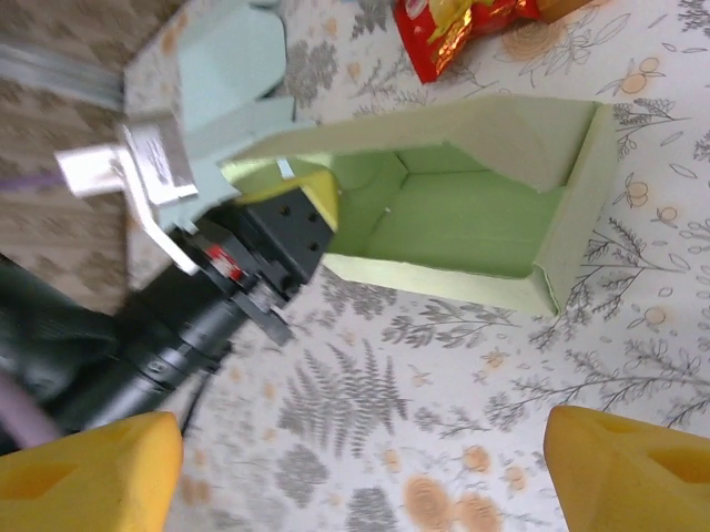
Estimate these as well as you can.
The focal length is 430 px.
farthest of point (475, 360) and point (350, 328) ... Point (350, 328)
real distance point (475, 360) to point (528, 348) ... 3.8 cm
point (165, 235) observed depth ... 21.0 cm
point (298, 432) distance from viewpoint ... 40.8 cm
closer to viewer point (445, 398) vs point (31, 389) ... Point (31, 389)
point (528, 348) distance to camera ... 27.4 cm
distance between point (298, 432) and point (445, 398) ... 16.6 cm
